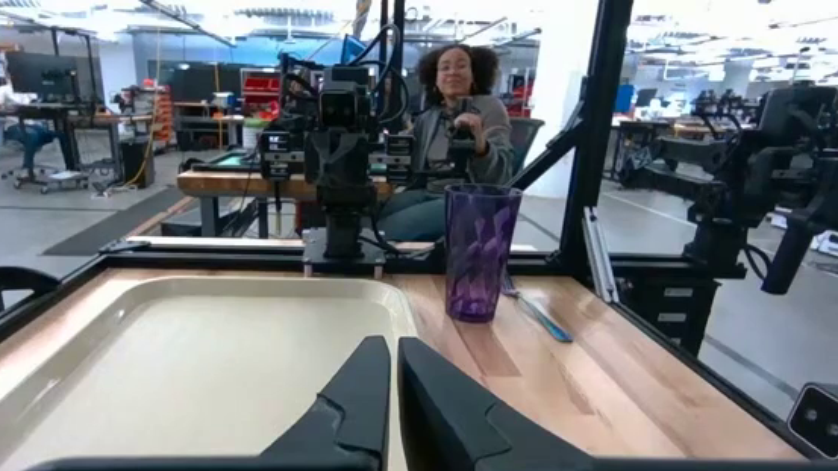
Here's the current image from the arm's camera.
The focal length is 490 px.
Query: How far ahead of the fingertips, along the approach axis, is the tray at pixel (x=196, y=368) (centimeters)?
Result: 31.9
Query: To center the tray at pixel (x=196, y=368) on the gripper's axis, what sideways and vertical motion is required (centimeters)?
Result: 17.0 left, then 19.1 down
